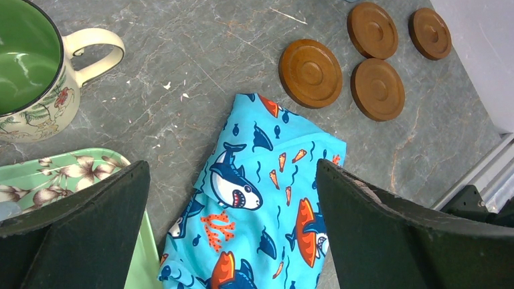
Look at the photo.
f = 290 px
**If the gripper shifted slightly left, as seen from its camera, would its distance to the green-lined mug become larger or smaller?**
smaller

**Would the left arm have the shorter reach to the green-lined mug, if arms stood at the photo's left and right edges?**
yes

